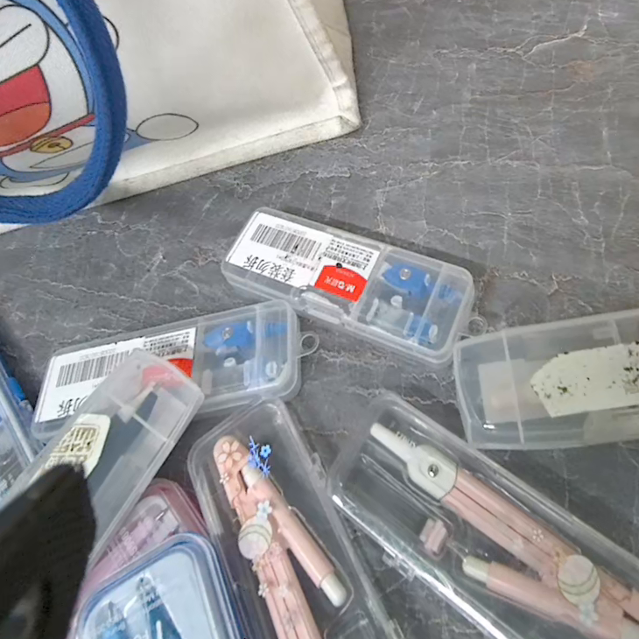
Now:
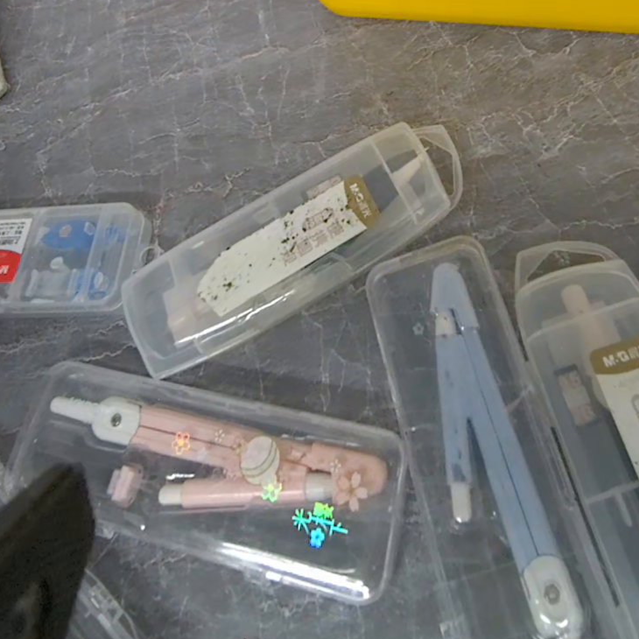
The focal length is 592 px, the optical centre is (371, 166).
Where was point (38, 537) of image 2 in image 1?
on the gripper
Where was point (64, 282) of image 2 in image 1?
[399, 320]
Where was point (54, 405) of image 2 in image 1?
[373, 430]
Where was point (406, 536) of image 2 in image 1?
out of view
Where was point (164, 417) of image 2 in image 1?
[480, 489]
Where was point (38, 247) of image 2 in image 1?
[379, 279]
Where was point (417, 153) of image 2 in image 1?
out of view
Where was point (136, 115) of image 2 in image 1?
[470, 188]
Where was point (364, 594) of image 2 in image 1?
out of view
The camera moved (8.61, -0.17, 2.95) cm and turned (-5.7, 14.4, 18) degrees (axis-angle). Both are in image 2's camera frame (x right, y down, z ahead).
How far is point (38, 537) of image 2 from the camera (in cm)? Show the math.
Match in image 1: it moves with the camera, so can't triangulate
Depth ≈ 8.5 cm
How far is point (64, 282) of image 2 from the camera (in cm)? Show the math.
Match in image 1: (399, 320)
Lens distortion: small, but non-square pixels can throw off triangulation
Depth ≈ 24.2 cm
